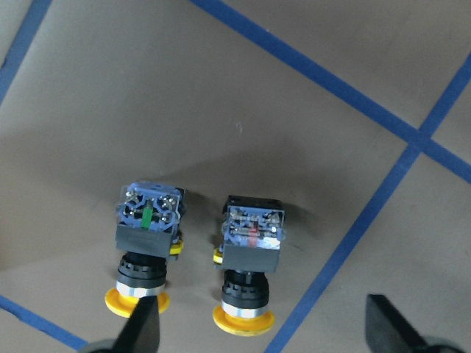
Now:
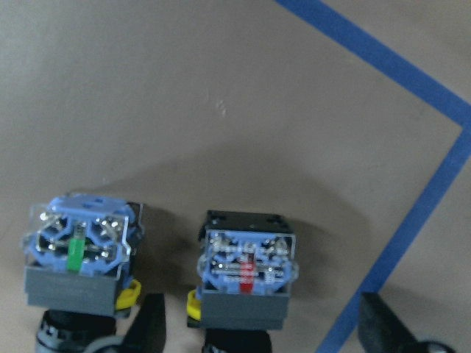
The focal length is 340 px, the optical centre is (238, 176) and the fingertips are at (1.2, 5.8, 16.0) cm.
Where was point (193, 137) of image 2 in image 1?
[220, 146]
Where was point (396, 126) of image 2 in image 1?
[359, 141]
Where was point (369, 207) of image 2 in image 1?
[341, 196]
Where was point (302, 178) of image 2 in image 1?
[293, 176]
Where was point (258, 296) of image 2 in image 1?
[259, 248]
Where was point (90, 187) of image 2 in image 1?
[152, 177]
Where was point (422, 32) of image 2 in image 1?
[378, 79]
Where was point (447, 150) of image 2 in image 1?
[396, 158]
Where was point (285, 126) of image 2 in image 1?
[282, 140]
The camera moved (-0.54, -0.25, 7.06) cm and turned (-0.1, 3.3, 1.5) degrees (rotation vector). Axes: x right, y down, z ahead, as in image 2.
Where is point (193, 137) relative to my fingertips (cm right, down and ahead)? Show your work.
In image 1: (220, 146)
Lens distortion: small
With the camera's turn undone = (220, 146) rotated by (0.1, -3.3, -1.5) degrees = (199, 146)
Disparity in y = 146 - 137 = 9 px, too small to triangulate
Estimated depth ≈ 14.3 cm
Right of the camera = (x - centre x) × depth / focal length = (193 - 238) × 14.3 / 340 = -1.9 cm
Down from the camera = (y - centre y) × depth / focal length = (137 - 176) × 14.3 / 340 = -1.6 cm
From the fingertips = (right, down, depth) - fingertips = (-1.9, -1.6, 14.3) - (1.2, 5.8, 16.0) = (-3.1, -7.4, -1.7) cm
Between the fingers? no
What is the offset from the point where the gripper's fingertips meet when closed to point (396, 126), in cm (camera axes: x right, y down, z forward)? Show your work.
In image 1: (359, 141)
Lens distortion: small
With the camera's turn undone = (359, 141) rotated by (0.1, -3.3, -1.5) degrees = (336, 138)
Disparity in x = 336 - 396 = -60 px
Pixels from centre = 336 - 238 = 98 px
Depth = (focal length × move right - pixels from centre × move ahead) / disparity = (340 × (-0.54) - 98 × 7.06) / (-60) = (-183.6 - 691.88) / (-60) = -875.48 / (-60) = 14.6 cm
Right of the camera = (x - centre x) × depth / focal length = (396 - 238) × 14.6 / 340 = 6.8 cm
Down from the camera = (y - centre y) × depth / focal length = (126 - 176) × 14.6 / 340 = -2.1 cm
From the fingertips = (right, down, depth) - fingertips = (6.8, -2.1, 14.6) - (1.2, 5.8, 16.0) = (5.6, -7.9, -1.4) cm
Between the fingers? no
